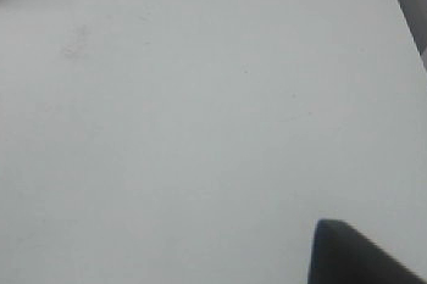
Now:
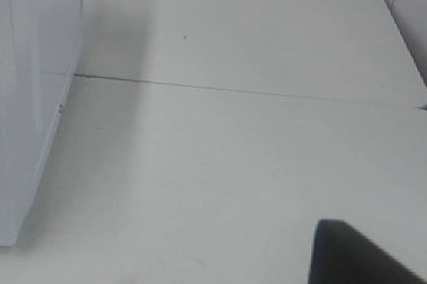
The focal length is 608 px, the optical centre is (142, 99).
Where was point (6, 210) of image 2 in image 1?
out of view
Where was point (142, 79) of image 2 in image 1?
out of view
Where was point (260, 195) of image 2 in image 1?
out of view
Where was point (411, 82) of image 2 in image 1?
out of view
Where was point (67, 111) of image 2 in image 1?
out of view
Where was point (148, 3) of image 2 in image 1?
out of view
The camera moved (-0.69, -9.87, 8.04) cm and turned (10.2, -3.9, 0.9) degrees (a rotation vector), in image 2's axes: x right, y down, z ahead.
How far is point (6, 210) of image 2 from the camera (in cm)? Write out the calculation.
Same point in image 1: out of view, so can't triangulate
Depth ≈ 42.5 cm
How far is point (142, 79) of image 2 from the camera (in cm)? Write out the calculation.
Same point in image 1: out of view, so can't triangulate
Depth ≈ 64.1 cm
